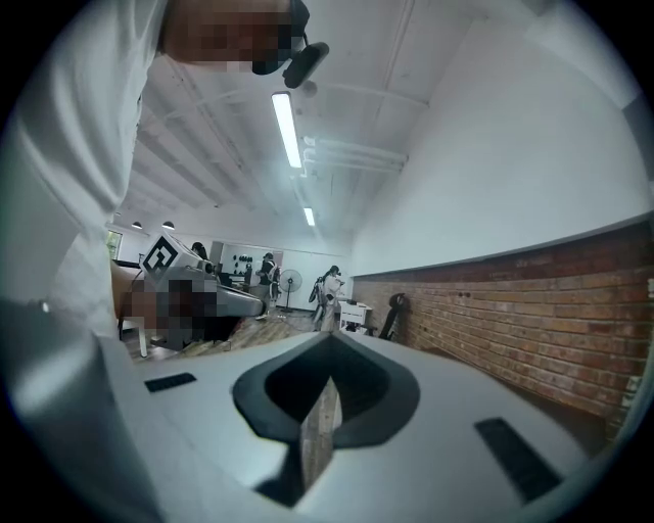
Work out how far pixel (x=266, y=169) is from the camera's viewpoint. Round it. Approx. 3.0 m
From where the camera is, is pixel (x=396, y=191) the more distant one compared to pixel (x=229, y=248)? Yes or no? No
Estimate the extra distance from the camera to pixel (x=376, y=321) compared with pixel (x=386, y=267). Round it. Approx. 0.4 m
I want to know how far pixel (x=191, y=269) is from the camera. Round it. Approx. 0.2 m
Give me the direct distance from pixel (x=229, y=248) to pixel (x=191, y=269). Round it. Approx. 5.8 m
